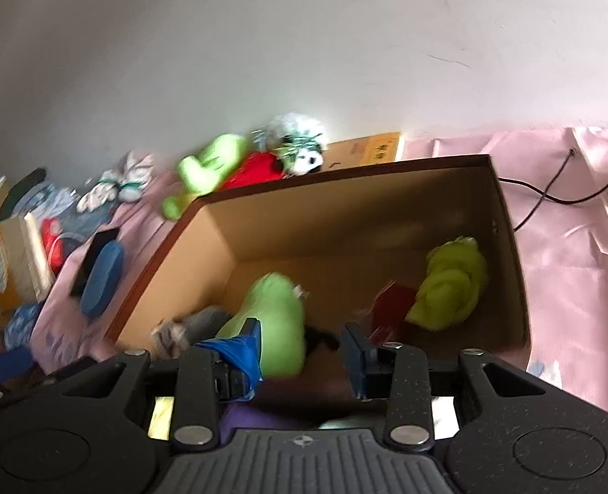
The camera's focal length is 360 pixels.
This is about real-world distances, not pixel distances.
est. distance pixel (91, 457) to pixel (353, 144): 60.5 cm
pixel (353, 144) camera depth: 60.2 cm
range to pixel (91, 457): 4.5 cm
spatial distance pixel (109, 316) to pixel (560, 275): 56.9 cm
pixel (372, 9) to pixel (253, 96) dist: 26.2 cm
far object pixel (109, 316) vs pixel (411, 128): pixel (411, 128)
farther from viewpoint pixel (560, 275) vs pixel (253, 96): pixel (253, 96)
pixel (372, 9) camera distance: 45.1 cm
